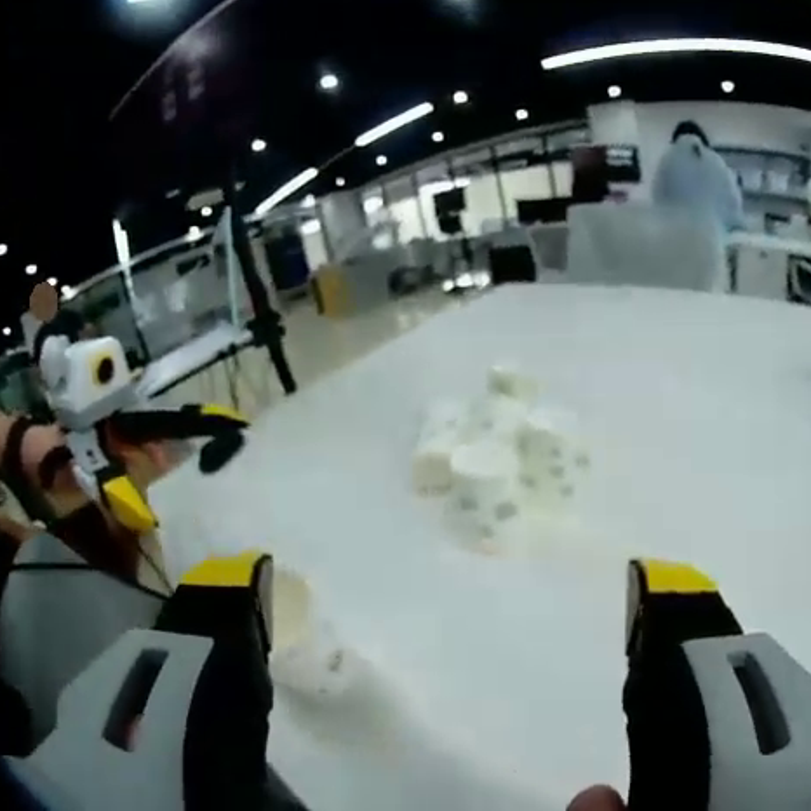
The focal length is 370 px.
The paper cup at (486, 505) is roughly 5.0 cm across.
